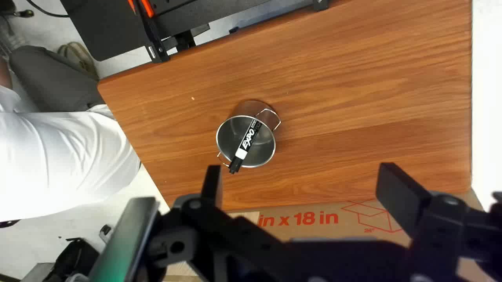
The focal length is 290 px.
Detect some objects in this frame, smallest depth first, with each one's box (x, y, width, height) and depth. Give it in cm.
1. black expo marker: [229, 118, 33, 56], 46.8 cm
2. silver metal pot: [216, 100, 65, 68], 50.6 cm
3. brown cardboard box: [165, 191, 328, 91], 50.7 cm

